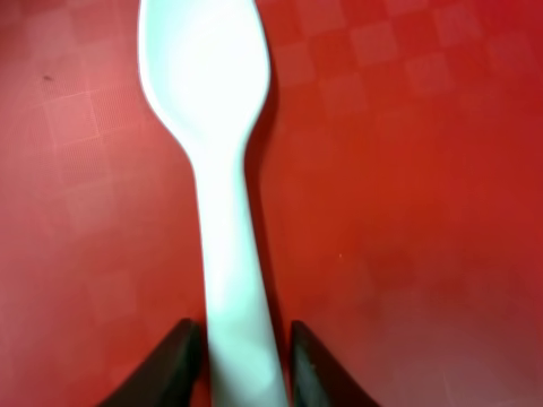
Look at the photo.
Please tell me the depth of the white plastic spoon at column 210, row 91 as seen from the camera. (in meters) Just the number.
0.094
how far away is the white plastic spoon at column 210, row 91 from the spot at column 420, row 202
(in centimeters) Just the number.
6.5
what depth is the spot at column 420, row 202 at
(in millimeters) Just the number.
105
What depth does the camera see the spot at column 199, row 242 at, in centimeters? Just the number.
9.8
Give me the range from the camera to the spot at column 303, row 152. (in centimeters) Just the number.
10.2
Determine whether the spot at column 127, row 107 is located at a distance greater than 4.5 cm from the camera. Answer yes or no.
Yes.
